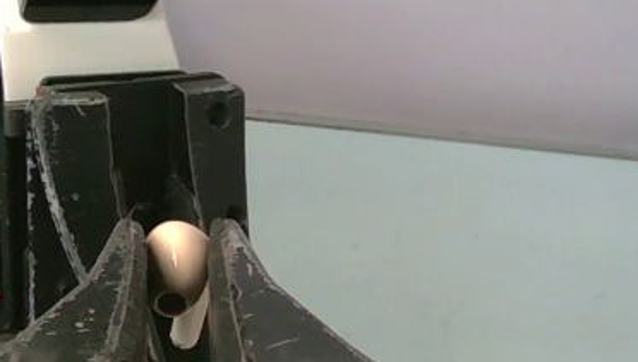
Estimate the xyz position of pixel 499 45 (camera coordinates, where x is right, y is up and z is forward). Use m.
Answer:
(0.202, 0.157, 0.893)

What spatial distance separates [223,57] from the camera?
0.851 metres

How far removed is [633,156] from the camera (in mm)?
1006

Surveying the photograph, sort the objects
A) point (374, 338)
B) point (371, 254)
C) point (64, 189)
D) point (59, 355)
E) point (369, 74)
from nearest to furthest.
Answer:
point (59, 355), point (64, 189), point (374, 338), point (371, 254), point (369, 74)

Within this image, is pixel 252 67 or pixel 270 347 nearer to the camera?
pixel 270 347

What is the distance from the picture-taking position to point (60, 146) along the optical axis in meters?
0.195

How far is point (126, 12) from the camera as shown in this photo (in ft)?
0.733

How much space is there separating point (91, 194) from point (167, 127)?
0.038m

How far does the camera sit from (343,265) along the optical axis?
700 mm

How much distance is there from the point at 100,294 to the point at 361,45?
31.13 inches

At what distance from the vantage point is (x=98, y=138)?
7.92 inches

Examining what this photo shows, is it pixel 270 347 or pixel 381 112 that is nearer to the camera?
pixel 270 347

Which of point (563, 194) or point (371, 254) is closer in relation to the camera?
point (371, 254)

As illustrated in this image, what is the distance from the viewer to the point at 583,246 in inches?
31.55

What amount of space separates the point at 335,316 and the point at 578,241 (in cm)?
29.2

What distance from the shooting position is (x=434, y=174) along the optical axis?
83.1 cm

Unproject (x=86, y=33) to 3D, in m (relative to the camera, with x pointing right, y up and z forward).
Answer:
(-0.073, 0.046, 0.222)

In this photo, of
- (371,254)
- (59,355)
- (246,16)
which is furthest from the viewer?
(246,16)

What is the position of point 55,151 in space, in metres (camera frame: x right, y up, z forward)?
(-0.073, 0.008, 0.195)

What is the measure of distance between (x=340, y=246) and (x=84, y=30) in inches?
20.36

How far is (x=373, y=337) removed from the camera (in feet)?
2.128

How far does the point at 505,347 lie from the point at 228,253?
598 millimetres
